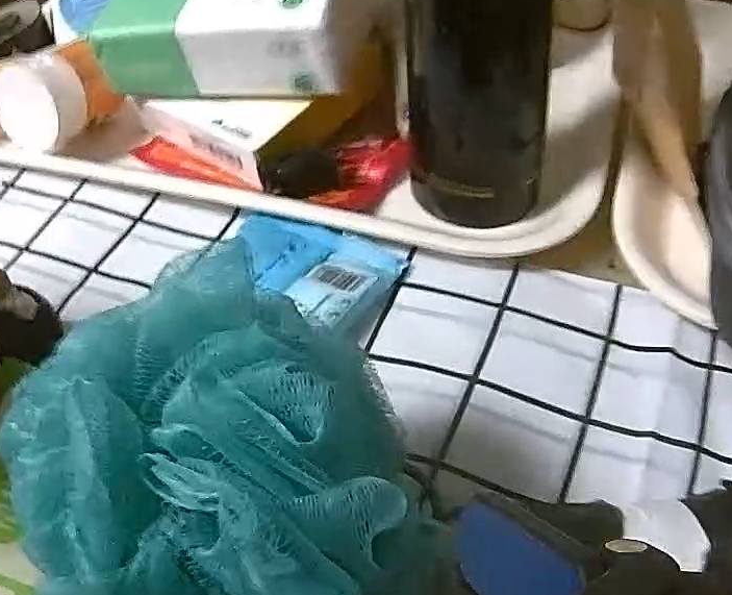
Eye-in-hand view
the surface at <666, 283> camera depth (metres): 0.318
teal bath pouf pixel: <209, 472>
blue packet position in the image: <329, 279>
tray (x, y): <553, 222>
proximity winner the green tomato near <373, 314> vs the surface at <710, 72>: Green tomato not found
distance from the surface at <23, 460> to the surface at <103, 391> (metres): 0.032
